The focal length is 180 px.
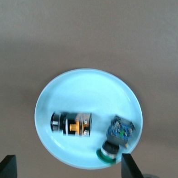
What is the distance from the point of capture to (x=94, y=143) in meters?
0.33

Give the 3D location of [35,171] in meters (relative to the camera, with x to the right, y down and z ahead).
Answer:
(-0.110, 0.172, 0.362)

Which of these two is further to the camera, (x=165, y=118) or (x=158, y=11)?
(x=165, y=118)

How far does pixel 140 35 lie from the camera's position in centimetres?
27.6

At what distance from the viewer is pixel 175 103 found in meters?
0.30

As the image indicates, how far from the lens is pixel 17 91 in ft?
1.04

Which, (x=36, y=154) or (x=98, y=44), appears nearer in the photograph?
(x=98, y=44)

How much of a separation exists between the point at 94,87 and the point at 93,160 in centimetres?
13.9

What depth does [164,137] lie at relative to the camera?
1.045ft

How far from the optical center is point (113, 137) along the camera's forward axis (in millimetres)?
293

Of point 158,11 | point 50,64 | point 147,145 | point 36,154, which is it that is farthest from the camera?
point 36,154

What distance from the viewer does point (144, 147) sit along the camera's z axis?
1.072 feet

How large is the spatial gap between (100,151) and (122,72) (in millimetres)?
144

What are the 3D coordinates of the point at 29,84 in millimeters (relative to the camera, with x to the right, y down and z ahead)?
(-107, -9, 312)

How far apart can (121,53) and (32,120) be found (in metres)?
0.20

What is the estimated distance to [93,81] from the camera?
29.8 cm

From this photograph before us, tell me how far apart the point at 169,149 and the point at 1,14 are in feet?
1.22

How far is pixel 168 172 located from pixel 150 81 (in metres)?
0.18

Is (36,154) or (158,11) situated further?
(36,154)

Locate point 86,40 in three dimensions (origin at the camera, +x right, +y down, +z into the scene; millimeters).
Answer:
(-4, -78, 284)

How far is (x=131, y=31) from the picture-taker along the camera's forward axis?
0.905 feet

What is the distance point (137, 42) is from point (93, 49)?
0.222 ft

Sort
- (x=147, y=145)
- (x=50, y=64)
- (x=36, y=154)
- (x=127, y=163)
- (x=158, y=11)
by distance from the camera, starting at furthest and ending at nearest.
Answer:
1. (x=36, y=154)
2. (x=147, y=145)
3. (x=50, y=64)
4. (x=158, y=11)
5. (x=127, y=163)
